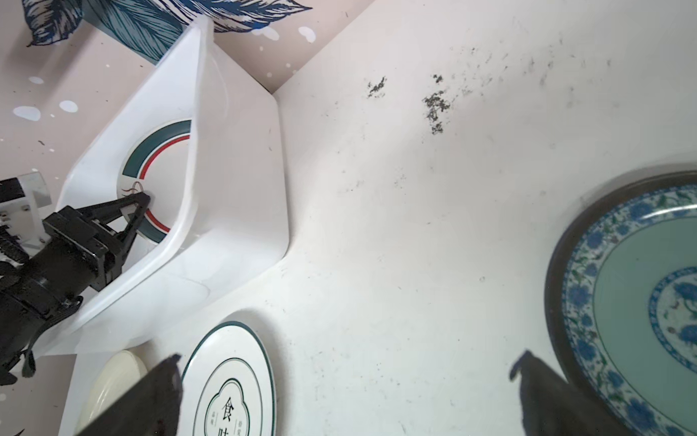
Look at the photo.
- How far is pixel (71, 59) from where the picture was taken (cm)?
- About 46.6 centimeters.
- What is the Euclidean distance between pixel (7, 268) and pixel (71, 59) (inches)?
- My estimate is 11.7 inches.
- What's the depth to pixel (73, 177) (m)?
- Looks like 0.592 meters.
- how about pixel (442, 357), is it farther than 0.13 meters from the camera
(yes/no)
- Yes
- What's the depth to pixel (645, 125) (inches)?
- Depth: 8.7 inches.
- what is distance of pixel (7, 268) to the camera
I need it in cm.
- Approximately 33.2 centimeters.
